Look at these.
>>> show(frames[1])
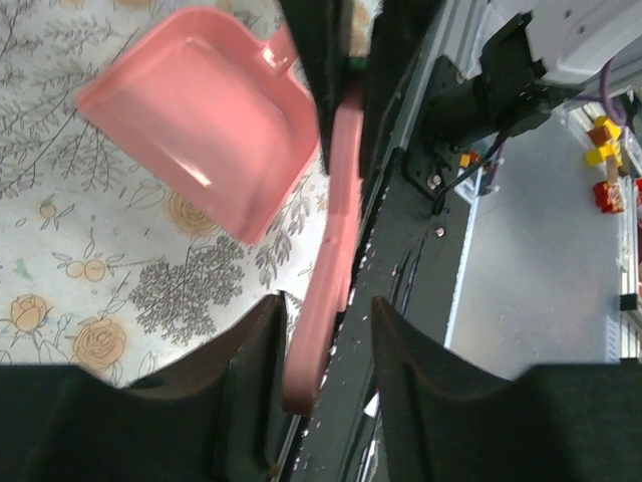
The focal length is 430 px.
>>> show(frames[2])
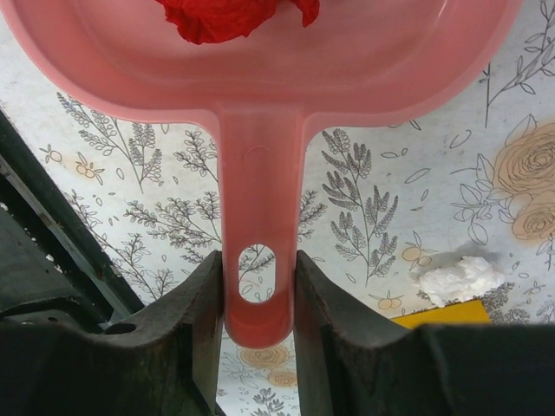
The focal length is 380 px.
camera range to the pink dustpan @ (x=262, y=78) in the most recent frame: 0.14 m.
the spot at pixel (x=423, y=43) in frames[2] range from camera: 0.13 m.
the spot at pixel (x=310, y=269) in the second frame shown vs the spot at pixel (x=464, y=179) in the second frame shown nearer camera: The spot at pixel (x=310, y=269) in the second frame shown.
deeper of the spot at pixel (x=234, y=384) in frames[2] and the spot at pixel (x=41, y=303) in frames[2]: The spot at pixel (x=234, y=384) in frames[2].
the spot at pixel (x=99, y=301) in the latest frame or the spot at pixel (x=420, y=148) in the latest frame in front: The spot at pixel (x=420, y=148) in the latest frame.
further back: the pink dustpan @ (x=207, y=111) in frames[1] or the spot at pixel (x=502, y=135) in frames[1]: The spot at pixel (x=502, y=135) in frames[1].
